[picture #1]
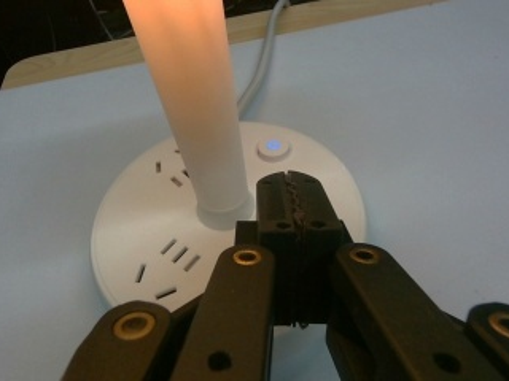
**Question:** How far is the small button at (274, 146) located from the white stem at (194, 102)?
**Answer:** around 7.5cm

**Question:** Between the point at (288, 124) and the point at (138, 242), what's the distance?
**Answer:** around 12.6cm

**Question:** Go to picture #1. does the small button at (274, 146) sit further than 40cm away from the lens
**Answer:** nope

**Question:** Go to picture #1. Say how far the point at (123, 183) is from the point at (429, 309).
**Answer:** around 13.9cm

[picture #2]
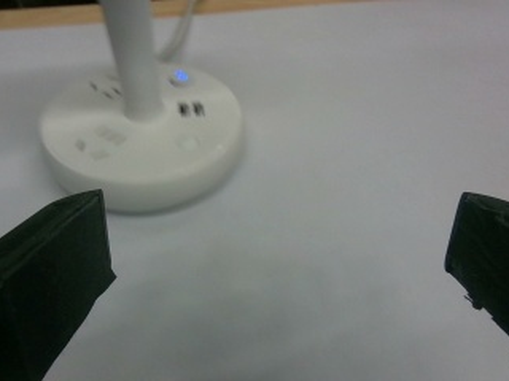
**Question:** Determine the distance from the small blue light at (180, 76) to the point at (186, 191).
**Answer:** around 8.7cm

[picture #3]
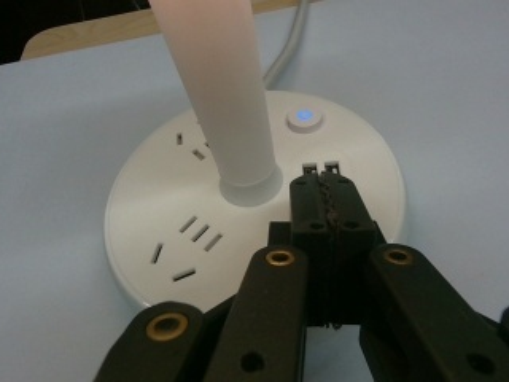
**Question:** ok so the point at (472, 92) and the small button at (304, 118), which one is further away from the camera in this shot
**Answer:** the point at (472, 92)

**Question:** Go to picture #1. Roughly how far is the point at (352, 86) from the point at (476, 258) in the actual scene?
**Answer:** around 14.0cm

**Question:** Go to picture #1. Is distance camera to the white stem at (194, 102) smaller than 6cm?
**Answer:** nope

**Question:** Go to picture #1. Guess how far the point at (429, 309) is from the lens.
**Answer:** around 5.6cm

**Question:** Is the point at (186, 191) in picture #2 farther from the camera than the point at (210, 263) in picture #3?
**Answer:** yep

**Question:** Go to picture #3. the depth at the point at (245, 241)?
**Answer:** around 11.9cm

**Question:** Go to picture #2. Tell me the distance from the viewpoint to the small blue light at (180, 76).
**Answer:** around 22.6cm

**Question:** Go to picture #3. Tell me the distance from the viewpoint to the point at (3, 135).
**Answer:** around 22.9cm

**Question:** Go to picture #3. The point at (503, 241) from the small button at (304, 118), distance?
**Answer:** around 9.8cm

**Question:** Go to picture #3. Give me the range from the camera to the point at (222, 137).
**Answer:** around 10.6cm

